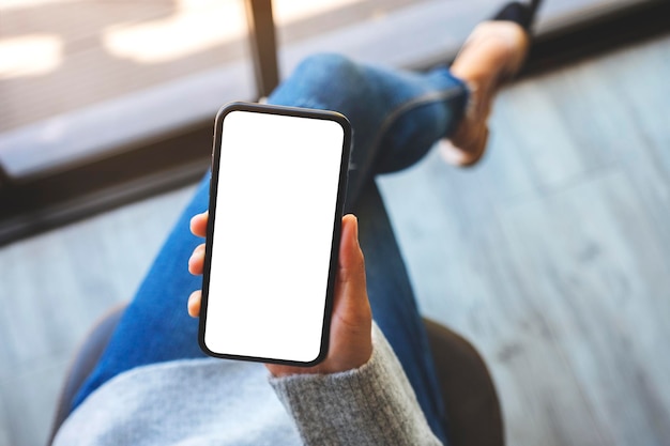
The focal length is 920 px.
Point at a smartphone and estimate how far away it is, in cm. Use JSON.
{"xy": [273, 233], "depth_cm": 53.0}
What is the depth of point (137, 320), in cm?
62.4
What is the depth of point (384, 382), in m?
0.55
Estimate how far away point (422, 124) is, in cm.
72.0
